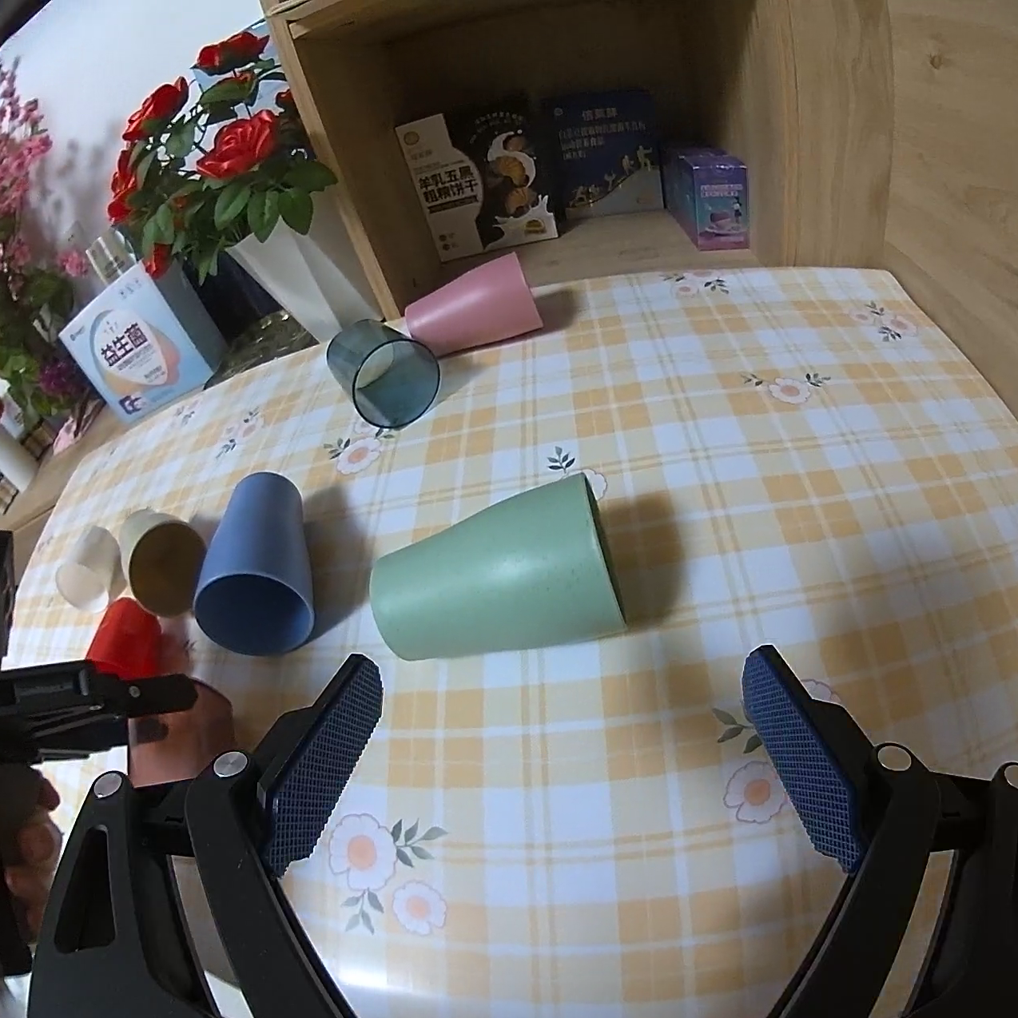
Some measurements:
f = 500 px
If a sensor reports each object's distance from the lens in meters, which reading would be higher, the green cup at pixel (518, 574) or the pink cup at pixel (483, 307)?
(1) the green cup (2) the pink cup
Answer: (2) the pink cup
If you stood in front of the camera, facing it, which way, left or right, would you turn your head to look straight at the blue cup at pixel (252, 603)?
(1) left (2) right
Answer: (2) right
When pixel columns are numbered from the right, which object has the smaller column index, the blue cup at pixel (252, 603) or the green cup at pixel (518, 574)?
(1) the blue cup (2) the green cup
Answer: (2) the green cup
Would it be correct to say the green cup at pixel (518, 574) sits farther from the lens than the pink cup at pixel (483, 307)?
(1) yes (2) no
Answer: (2) no
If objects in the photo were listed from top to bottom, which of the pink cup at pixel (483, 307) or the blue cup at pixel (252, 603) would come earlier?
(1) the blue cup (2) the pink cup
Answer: (2) the pink cup
